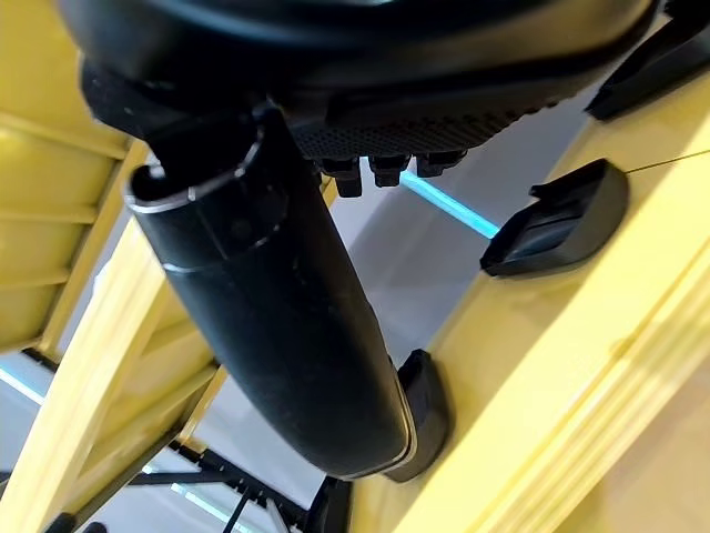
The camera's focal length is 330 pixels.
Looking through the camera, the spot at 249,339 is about 2.6 inches away.
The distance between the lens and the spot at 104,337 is 12.6 inches.
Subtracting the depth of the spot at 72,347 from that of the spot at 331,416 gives -9.8 inches.
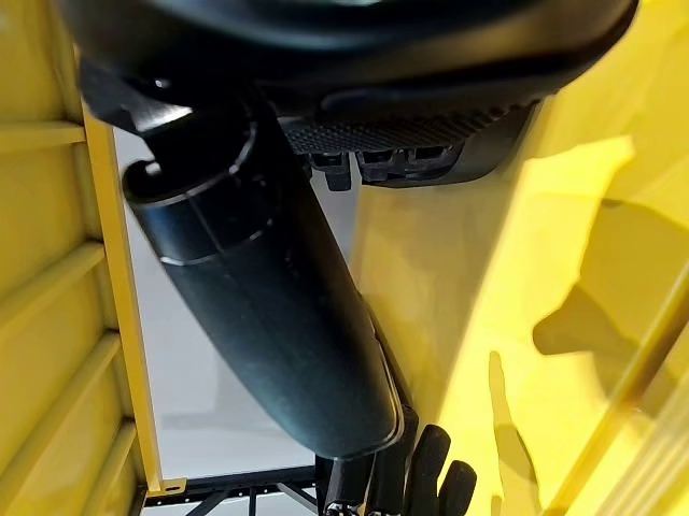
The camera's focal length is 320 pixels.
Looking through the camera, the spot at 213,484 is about 30.1 inches away.
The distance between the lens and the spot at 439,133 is 2.5 inches.
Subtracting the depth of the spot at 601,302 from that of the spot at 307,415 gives -3.8 inches.
